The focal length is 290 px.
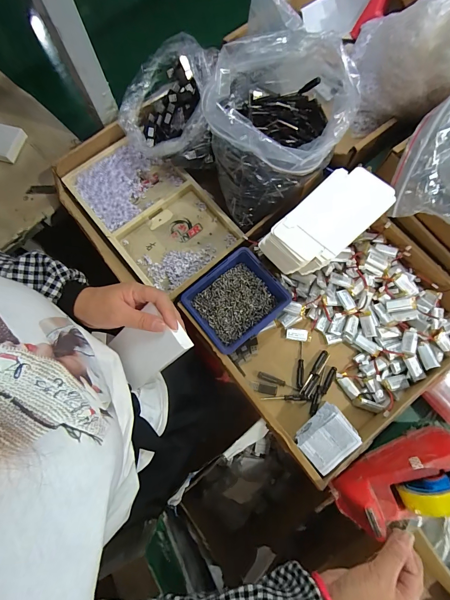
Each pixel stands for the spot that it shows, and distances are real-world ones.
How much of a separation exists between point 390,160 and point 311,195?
6.68 inches

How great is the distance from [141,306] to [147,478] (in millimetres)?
653

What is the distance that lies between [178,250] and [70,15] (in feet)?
1.180

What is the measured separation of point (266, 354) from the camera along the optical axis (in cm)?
50.2

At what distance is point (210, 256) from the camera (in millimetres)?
541

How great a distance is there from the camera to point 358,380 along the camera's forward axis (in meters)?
0.480

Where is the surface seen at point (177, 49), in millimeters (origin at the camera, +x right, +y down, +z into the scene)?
(-85, -451, 528)

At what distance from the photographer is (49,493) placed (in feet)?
0.616

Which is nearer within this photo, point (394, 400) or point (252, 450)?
point (394, 400)

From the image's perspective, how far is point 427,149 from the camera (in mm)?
411

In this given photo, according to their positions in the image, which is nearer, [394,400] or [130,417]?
[130,417]

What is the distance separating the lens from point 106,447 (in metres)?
0.230

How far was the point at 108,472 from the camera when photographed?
0.222 meters

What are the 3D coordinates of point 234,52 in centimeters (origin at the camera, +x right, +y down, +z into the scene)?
(1.4, -36.4, 43.1)

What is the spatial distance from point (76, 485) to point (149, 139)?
573 millimetres

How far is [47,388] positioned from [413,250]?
1.791 feet

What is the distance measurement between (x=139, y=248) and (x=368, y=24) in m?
0.635

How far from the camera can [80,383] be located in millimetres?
243

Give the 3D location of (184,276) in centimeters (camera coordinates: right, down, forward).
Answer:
(-7.4, -4.3, 52.8)

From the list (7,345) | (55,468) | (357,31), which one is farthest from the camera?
(357,31)

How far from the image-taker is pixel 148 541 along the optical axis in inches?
27.77

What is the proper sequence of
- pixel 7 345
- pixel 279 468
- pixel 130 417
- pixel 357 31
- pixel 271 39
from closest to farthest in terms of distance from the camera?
pixel 7 345 → pixel 130 417 → pixel 271 39 → pixel 357 31 → pixel 279 468

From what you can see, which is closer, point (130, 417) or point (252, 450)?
point (130, 417)
